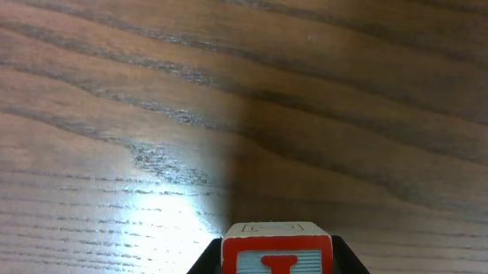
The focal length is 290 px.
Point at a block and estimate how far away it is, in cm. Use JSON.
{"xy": [277, 254], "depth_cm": 7.6}
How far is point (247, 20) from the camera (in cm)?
9.2
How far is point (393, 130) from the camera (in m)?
0.10
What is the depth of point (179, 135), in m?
0.10
